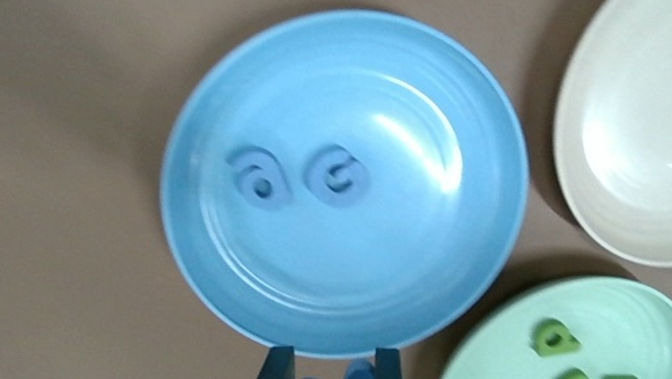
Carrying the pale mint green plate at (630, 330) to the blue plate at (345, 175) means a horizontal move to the left in the frame.
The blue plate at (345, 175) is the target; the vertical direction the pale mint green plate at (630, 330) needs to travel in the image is up.
